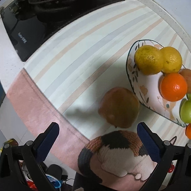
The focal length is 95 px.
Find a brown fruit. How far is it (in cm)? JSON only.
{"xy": [119, 107], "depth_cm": 11.9}
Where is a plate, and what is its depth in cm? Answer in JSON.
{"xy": [148, 96], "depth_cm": 17.5}
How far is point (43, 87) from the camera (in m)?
0.17
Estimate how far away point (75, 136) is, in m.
0.17
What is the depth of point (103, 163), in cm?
16.9
